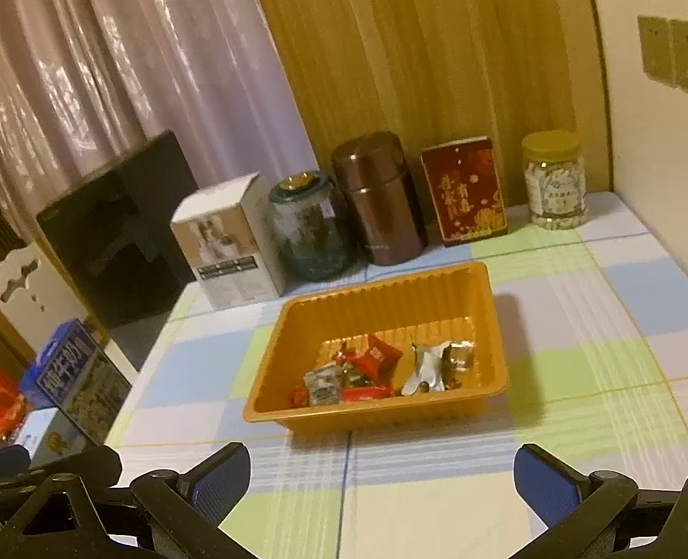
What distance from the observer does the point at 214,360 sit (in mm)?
657

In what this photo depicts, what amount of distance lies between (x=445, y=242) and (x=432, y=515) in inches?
17.62

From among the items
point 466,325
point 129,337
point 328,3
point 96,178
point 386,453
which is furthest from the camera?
point 129,337

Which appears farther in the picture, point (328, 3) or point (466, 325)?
point (328, 3)

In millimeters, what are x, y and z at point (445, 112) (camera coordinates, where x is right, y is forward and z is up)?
(156, 675, 273)

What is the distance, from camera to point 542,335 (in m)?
0.488

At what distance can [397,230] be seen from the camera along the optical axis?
68.9 cm

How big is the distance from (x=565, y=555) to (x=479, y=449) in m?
0.373

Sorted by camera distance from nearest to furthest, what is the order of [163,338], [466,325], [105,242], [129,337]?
[466,325] → [163,338] → [105,242] → [129,337]

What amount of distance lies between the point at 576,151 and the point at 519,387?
38.2 centimetres

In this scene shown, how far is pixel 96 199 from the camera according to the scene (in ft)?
2.891

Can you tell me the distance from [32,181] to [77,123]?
1.398ft

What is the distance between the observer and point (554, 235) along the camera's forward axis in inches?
25.36

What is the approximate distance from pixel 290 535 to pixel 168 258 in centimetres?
73.4

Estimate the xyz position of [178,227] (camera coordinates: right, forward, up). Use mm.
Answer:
(-265, 686, 88)

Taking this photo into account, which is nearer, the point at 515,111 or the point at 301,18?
the point at 301,18

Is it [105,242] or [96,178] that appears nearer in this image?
[96,178]

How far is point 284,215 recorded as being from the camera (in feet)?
2.258

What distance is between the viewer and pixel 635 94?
52.2 cm

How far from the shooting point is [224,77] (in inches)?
57.87

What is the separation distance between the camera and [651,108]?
0.485 meters

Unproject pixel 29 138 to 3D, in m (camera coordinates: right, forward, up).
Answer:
(-1.395, 1.564, 0.676)

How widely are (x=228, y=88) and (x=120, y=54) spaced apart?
0.472 metres
